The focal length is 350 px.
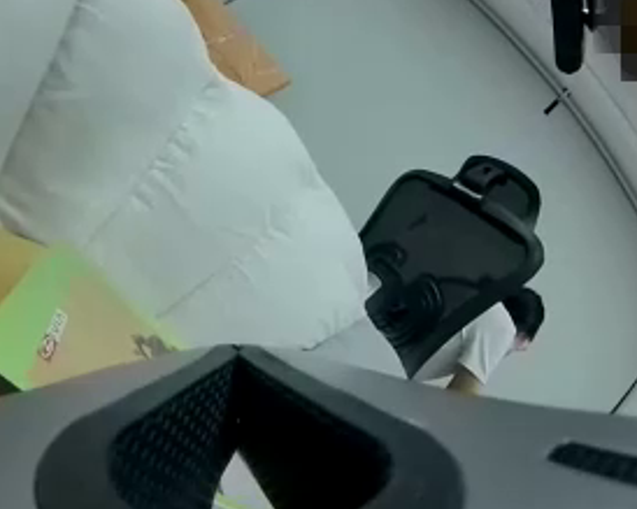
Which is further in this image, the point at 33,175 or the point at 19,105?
the point at 33,175

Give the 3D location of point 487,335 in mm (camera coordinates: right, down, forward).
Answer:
(436, 217, 922)

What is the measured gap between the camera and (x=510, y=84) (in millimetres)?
1796

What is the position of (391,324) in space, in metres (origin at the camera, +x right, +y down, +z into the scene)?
(0.176, 0.168, 0.872)

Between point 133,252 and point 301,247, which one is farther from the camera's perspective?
point 301,247

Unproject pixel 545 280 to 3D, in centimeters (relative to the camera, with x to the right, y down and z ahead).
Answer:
(115.3, 16.4, 175.2)

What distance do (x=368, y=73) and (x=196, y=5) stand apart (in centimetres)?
94.0

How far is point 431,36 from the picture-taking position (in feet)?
5.748

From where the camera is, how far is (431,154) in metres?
1.697

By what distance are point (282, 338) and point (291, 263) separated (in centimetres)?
9.0

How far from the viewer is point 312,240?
46.7 centimetres

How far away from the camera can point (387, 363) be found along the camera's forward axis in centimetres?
51.5

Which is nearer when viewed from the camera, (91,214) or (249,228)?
(91,214)

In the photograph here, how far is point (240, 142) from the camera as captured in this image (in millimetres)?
392

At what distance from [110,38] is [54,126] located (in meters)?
0.093

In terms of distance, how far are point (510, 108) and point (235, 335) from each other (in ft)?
6.588

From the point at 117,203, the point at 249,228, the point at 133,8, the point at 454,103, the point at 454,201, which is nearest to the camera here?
the point at 133,8

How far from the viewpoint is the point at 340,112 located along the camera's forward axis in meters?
1.645

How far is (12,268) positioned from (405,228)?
0.916 m

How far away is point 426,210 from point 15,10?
970 millimetres

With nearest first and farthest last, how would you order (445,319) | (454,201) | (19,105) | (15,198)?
(19,105) < (15,198) < (445,319) < (454,201)

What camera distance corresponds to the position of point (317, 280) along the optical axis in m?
0.453

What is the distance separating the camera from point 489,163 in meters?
0.913
